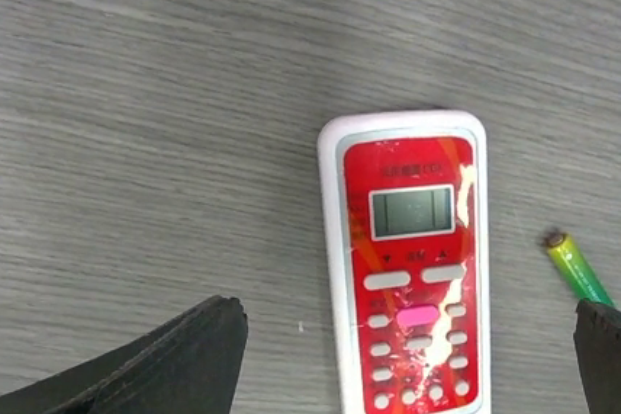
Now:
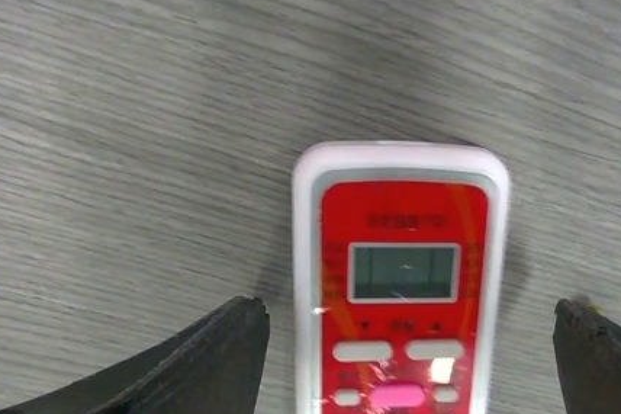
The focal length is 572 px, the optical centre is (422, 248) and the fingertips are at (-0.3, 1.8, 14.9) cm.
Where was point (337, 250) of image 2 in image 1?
[359, 198]
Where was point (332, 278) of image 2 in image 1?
[358, 221]
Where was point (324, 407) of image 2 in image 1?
[360, 331]
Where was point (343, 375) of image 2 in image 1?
[373, 302]
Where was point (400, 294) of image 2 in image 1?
[411, 230]
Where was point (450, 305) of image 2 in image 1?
[451, 235]
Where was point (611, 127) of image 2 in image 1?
[556, 87]
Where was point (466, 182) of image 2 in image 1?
[453, 135]
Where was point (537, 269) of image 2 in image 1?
[514, 208]
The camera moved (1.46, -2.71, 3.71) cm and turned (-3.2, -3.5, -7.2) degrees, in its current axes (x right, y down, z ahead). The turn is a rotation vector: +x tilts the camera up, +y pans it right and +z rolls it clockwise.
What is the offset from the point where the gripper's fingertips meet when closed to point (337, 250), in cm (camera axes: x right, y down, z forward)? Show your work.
Match in image 1: (359, 198)
Lens distortion: small
Corrected for the turn = (359, 198) rotated by (3.2, 3.5, 7.2) degrees = (403, 161)
Shift in y = 161 - 250 = -89 px
Pixels from centre = 161 - 248 = -87 px
Depth = (focal length * move down - pixels from centre * move ahead) / shift = (572 * (-2.71) - (-87) * 3.71) / (-89) = (-1550.12 - (-322.77)) / (-89) = -1227.35 / (-89) = 13.8 cm
Right of the camera = (x - centre x) * depth / focal length = (337 - 422) * 13.8 / 572 = -2.1 cm
Down from the camera = (y - centre y) * depth / focal length = (250 - 248) * 13.8 / 572 = 0.0 cm
From the fingertips = (right, down, depth) - fingertips = (-2.1, 0.0, 13.8) - (-0.3, 1.8, 14.9) = (-1.8, -1.8, -1.1) cm
If I closed now, would that point be between the fingertips? no
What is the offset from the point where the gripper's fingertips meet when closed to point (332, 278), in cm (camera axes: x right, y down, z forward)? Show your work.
Match in image 1: (358, 221)
Lens distortion: small
Corrected for the turn = (358, 221) rotated by (3.2, 3.5, 7.2) degrees = (399, 184)
Shift in y = 184 - 278 = -94 px
Pixels from centre = 184 - 248 = -64 px
Depth = (focal length * move down - pixels from centre * move ahead) / shift = (572 * (-2.71) - (-64) * 3.71) / (-94) = (-1550.12 - (-237.44)) / (-94) = -1312.68 / (-94) = 14.0 cm
Right of the camera = (x - centre x) * depth / focal length = (332 - 422) * 14.0 / 572 = -2.2 cm
Down from the camera = (y - centre y) * depth / focal length = (278 - 248) * 14.0 / 572 = 0.7 cm
From the fingertips = (right, down, depth) - fingertips = (-2.2, 0.7, 14.0) - (-0.3, 1.8, 14.9) = (-1.9, -1.1, -0.9) cm
If I closed now, would that point be between the fingertips? maybe
